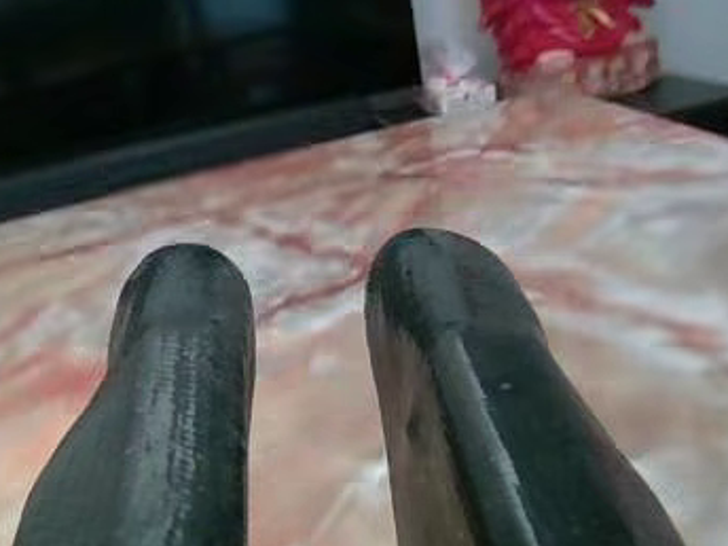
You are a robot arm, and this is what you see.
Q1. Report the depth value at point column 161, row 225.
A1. about 0.719 m

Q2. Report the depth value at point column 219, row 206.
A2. about 0.736 m

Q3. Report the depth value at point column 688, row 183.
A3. about 0.612 m

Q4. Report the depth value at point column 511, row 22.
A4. about 1.459 m

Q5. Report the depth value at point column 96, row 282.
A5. about 0.614 m

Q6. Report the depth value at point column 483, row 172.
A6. about 0.702 m

